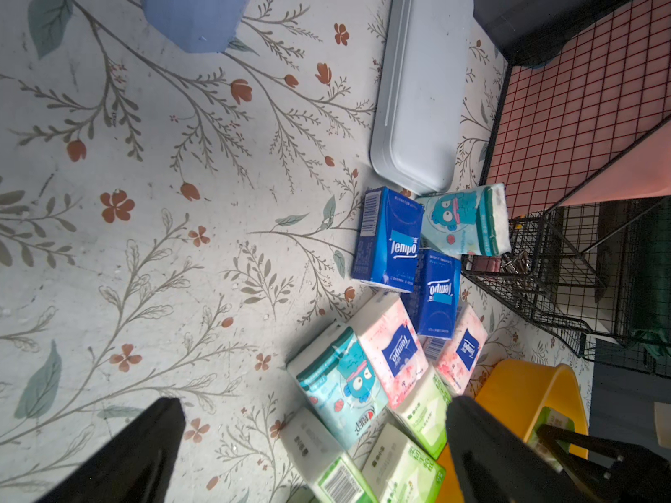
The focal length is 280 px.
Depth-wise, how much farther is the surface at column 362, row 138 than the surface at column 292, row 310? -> 0.040 m
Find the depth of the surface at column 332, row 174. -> 0.232 m
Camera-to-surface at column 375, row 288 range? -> 0.261 m
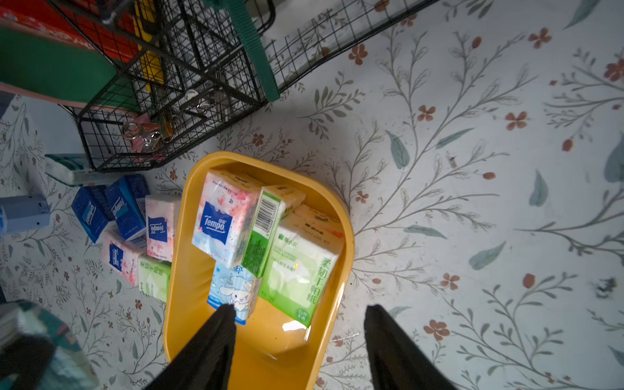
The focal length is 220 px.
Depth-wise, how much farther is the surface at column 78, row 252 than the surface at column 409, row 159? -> 0.210 m
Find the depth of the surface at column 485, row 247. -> 0.190 m
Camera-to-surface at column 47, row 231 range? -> 0.446 m
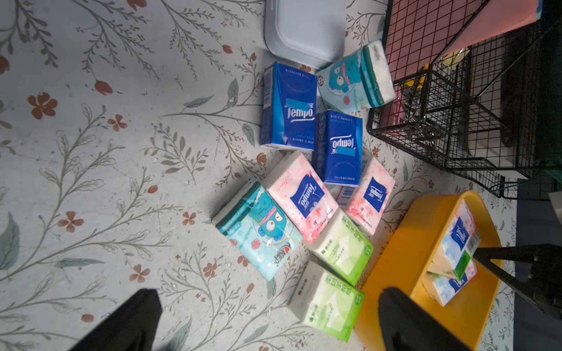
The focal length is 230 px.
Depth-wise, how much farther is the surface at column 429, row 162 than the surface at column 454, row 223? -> 0.077 m
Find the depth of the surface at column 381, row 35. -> 0.335 m
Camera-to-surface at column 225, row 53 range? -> 0.218 m
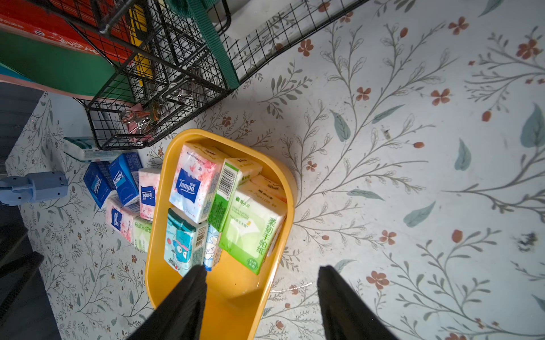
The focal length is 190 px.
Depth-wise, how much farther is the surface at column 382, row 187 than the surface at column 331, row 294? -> 0.122 m
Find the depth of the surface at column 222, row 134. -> 0.279 m
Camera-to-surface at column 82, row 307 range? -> 0.501 m
